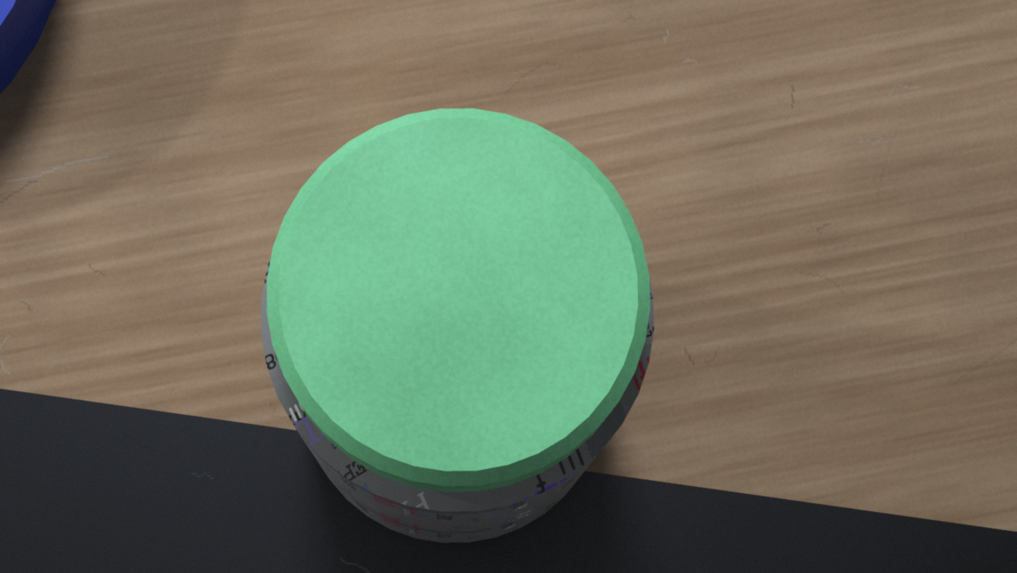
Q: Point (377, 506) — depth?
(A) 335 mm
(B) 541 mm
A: A
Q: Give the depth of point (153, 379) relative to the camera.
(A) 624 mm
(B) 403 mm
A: B
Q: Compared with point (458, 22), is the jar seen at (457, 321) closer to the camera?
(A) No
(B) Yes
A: B
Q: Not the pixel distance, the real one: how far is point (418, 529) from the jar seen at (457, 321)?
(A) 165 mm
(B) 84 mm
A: B
